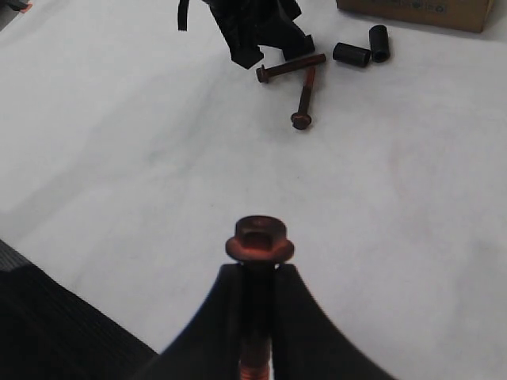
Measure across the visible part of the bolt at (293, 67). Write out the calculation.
True span ≈ 6.7 cm
Edge pixels: (257, 75), (323, 62)
Apparent span = √((323 - 257)² + (75 - 62)²) = 67 px
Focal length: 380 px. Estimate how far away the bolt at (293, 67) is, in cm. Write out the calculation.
Depth = focal length · true span / apparent span = 380 · 6.7 / 67 = 38.0 cm
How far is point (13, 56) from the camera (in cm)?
55.0
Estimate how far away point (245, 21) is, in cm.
32.6
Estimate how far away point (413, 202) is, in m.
0.303
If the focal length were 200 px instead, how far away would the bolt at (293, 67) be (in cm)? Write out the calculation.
Depth = focal length · true span / apparent span = 200 · 6.7 / 67 = 20.0 cm
